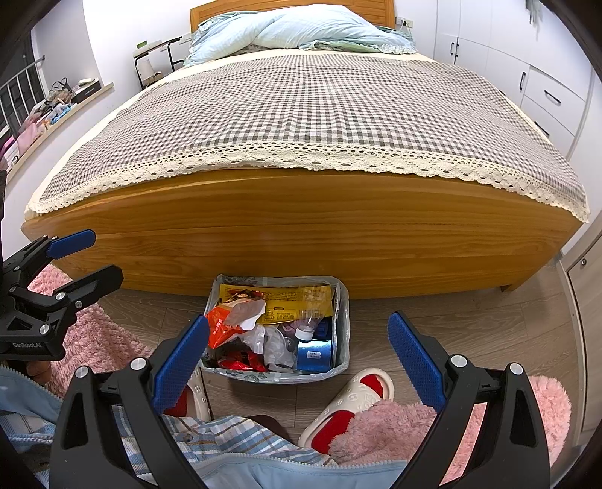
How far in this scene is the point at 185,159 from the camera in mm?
256

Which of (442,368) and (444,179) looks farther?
(444,179)

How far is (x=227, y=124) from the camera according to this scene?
0.938 ft

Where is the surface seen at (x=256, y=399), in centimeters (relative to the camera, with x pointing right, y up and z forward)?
(-7.5, -27.4, 35.5)

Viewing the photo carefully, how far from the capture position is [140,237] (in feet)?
1.06

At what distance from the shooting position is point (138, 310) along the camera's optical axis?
472 mm

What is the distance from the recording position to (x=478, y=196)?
24.1 centimetres

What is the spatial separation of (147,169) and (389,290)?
17.64 inches

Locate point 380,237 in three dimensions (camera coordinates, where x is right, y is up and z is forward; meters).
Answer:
(0.116, 0.016, 0.312)

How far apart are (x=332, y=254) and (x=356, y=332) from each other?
17.2 centimetres

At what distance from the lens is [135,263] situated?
0.38 meters

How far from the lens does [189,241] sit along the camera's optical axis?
13.05 inches

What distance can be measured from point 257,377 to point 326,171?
30.1cm

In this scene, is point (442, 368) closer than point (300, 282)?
Yes

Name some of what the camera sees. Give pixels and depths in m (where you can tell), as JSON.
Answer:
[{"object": "bed", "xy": [301, 233], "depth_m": 0.315}, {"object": "lined trash bin", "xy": [340, 320]}]

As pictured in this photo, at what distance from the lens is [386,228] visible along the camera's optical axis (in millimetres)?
299

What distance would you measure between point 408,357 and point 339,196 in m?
0.21

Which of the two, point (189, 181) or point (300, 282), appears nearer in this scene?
point (189, 181)
